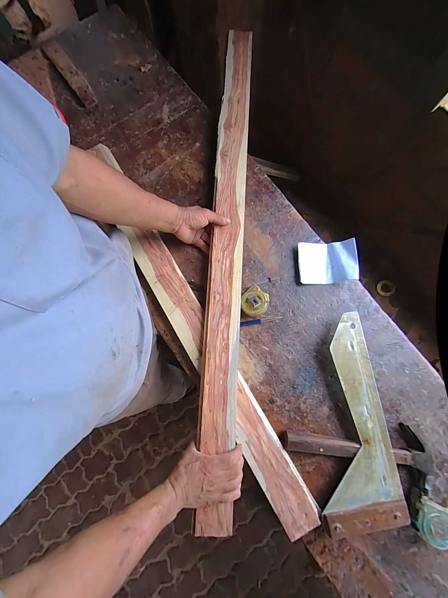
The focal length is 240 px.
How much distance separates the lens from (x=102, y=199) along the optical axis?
39.4 cm

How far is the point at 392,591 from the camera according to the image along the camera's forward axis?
0.488 meters

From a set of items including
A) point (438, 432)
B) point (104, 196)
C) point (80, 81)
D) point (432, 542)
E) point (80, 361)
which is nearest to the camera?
point (80, 361)

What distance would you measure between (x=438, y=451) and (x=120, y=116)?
3.832ft

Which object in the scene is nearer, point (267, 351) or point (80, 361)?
point (80, 361)

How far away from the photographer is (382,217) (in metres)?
1.151

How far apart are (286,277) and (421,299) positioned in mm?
1139

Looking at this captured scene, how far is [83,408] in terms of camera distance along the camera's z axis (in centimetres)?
31.0

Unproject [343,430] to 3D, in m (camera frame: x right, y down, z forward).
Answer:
(0.266, 0.294, 0.543)

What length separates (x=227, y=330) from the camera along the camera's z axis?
0.548 metres

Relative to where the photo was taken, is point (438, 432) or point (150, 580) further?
point (150, 580)

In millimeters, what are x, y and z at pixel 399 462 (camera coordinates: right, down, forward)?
(368, 341, 509)

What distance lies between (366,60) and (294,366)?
46.71 inches

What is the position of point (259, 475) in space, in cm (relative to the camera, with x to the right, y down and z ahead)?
(7.4, 37.2, 51.3)

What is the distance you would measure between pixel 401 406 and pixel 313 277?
1.166 feet

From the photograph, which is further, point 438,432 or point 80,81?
point 80,81

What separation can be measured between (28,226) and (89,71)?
855 millimetres

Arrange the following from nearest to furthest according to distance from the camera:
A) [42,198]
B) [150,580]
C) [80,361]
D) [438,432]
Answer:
[42,198]
[80,361]
[438,432]
[150,580]

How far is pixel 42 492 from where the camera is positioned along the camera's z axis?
3.890ft

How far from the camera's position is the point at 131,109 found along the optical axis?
2.310ft

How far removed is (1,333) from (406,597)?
32.99 inches

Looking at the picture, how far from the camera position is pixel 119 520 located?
0.354 meters

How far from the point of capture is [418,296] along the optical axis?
4.314ft
